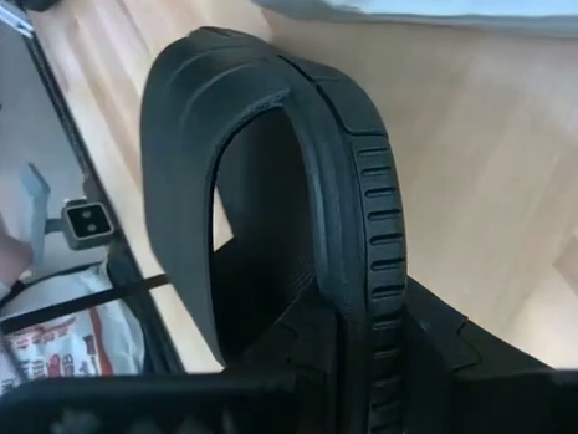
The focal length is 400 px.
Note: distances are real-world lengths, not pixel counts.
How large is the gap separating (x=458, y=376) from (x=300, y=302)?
3.7cm

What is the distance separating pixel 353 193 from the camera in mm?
83

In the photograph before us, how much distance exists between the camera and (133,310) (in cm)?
91.7

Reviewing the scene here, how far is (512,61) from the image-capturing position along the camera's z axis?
200mm

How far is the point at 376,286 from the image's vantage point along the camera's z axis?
0.262 feet

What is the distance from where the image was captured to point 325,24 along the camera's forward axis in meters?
0.274

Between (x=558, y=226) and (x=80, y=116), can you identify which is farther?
(x=80, y=116)

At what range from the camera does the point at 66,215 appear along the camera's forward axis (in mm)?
483

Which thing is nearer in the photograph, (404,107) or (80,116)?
(404,107)

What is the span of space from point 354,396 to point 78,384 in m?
0.055

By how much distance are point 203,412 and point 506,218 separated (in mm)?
218

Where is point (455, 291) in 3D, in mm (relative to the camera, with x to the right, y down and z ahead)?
(101, 45, 238)

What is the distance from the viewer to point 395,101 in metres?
0.247

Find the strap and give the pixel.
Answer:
(179, 163)

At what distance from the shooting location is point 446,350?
61 millimetres

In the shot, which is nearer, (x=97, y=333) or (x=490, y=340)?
(x=490, y=340)

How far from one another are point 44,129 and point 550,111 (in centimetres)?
333.6

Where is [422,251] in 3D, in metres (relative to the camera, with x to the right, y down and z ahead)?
(0.084, 0.022, 0.249)
